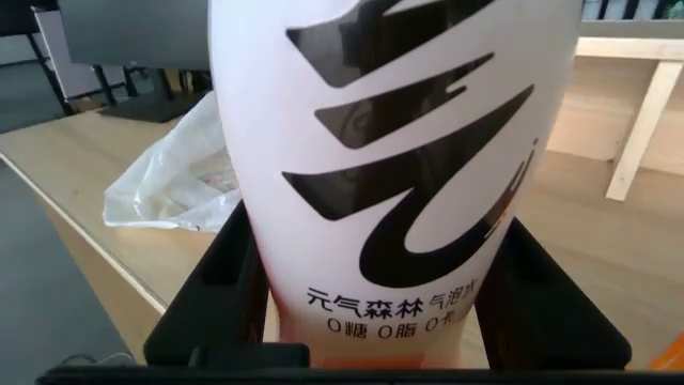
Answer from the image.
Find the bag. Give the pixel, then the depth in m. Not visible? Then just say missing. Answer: [170, 183], 0.495 m
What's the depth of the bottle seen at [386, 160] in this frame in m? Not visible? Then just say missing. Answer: In this image, the depth of the bottle seen at [386, 160] is roughly 0.057 m.
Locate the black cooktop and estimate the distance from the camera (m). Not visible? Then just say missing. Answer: missing
